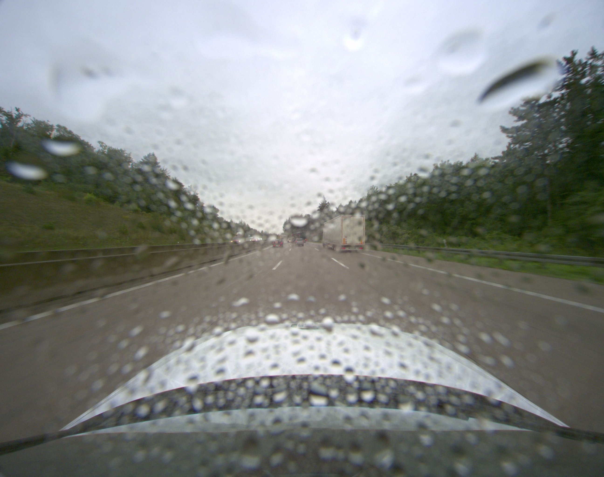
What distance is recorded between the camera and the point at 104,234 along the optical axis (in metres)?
36.4

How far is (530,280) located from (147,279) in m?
14.1

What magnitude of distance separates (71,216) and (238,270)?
4126 cm

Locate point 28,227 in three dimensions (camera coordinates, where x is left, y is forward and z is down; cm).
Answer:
(3312, 2695, -111)

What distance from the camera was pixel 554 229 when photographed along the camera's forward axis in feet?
44.6

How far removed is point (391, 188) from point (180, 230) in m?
57.9

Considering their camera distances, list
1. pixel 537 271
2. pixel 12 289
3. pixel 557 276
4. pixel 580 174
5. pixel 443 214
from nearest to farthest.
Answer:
pixel 12 289 → pixel 557 276 → pixel 537 271 → pixel 580 174 → pixel 443 214

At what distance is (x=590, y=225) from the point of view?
39.3 ft

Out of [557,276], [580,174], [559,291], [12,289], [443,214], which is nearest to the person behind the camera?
[12,289]

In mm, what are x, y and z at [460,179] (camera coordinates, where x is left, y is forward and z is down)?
(-23165, 33869, -8513)

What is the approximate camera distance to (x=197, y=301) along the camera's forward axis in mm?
5675

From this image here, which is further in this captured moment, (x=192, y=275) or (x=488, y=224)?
(x=488, y=224)

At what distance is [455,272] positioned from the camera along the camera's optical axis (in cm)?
965

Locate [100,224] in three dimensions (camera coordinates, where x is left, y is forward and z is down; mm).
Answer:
(35447, 38942, -2088)

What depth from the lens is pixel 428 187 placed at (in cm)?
3877

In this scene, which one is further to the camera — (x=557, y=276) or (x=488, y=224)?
(x=488, y=224)

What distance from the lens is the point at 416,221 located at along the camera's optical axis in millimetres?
44780

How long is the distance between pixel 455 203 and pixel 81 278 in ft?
132

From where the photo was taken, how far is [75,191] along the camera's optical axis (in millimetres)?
56302

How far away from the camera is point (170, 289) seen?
7.10 meters

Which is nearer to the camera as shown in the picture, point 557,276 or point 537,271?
point 557,276

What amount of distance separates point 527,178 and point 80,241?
5456 centimetres

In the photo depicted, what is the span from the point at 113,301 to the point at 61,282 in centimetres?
177
